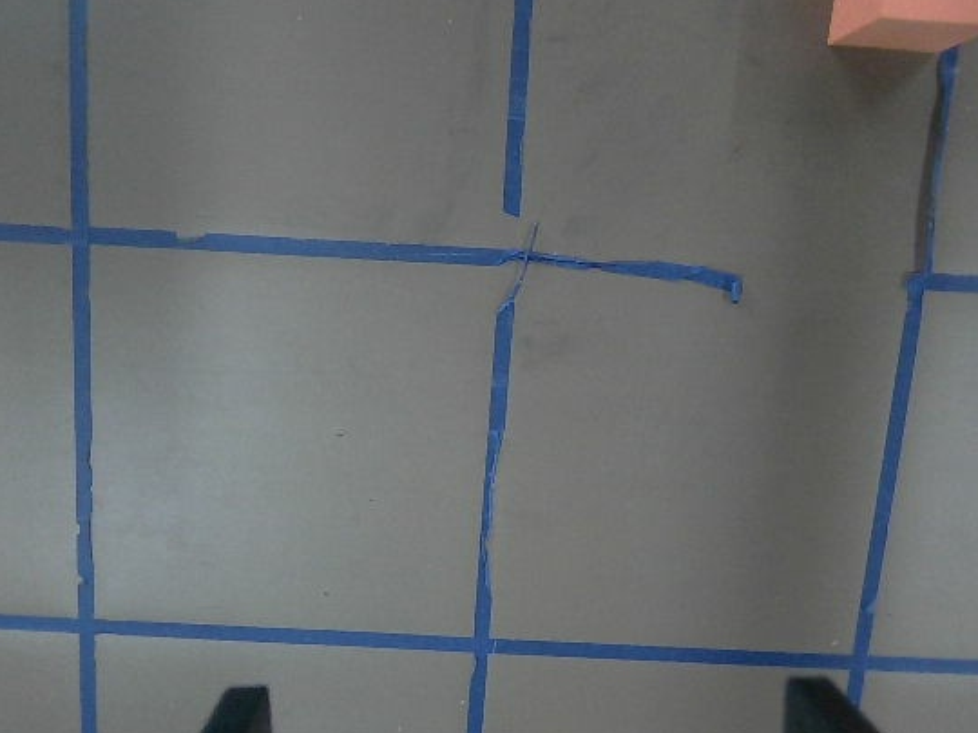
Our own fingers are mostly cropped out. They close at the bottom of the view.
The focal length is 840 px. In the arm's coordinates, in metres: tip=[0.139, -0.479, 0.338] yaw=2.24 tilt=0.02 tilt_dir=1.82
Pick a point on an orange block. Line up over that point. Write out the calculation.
Orange block: pixel (893, 6)
Where the gripper would land: (477, 434)
Gap right in the image ≈ 0.206 m
Gap up in the image ≈ 0.215 m
Image right, in the arm's axes = (cos(yaw), sin(yaw)) = (cos(2.24), sin(2.24)) = (-0.620, 0.784)
Image up, in the arm's axes = (-sin(yaw), cos(yaw)) = (-0.784, -0.620)
Move = gap right * image right + gap up * image up = 0.206 * (-0.620, 0.784) + 0.215 * (-0.784, -0.620) = (-0.296, 0.028) m
New position = tip + move = (0.139, -0.479) + (-0.296, 0.028) = (-0.157, -0.451) m
Length of the move = sqrt((-0.296)^2 + 0.028^2) = 0.297 m
Already lined up (within 0.02 m)? 0.297 >= 0.02, so no
